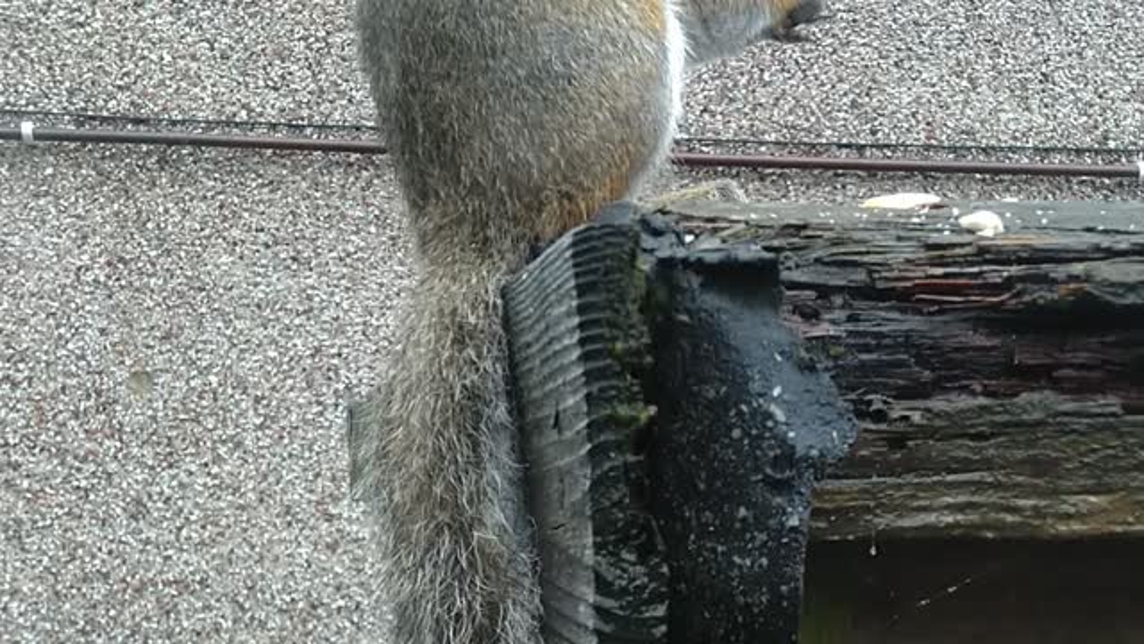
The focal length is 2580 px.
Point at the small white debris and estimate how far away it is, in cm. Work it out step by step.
Location: (903, 201)
Opposite edges: (862, 203), (941, 199)
Span in the image = sqrt((941 - 862)^2 + (203 - 199)^2) = 79 px
Physical span ≈ 2.3 cm
Distance from the camera = focal length * physical span / span in the image = 2580 * 2.3 / 79 = 75.1 cm
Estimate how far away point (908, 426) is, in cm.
61.6
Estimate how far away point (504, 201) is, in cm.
87.2
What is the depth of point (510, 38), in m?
0.91
